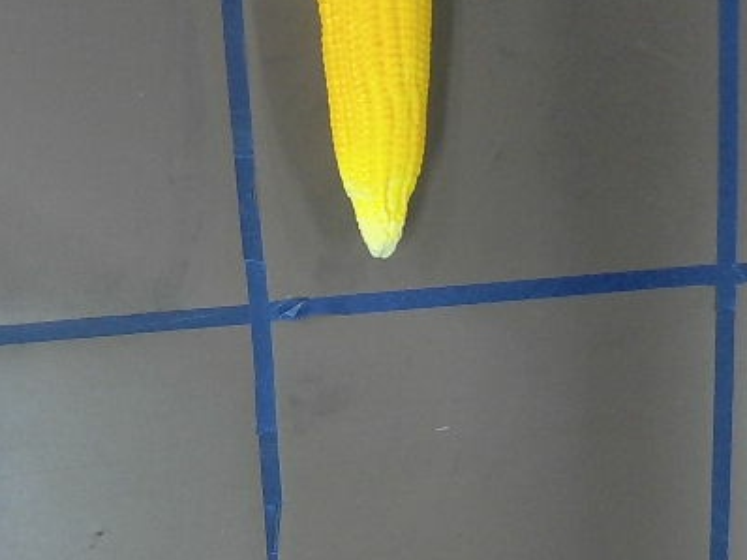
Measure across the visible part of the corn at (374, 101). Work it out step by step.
Physical size ~ 4.5 cm
Edge pixels: (327, 101), (428, 101)
Size in pixels = 428 - 327 = 101 px
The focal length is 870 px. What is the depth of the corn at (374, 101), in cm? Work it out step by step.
Depth = focal length * physical size / size in pixels = 870 * 4.5 / 101 = 38.8 cm
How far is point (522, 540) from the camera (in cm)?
46.3
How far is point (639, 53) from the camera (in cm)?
41.4
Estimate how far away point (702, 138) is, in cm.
42.3
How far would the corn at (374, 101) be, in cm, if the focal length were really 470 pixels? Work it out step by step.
Depth = focal length * physical size / size in pixels = 470 * 4.5 / 101 = 20.9 cm
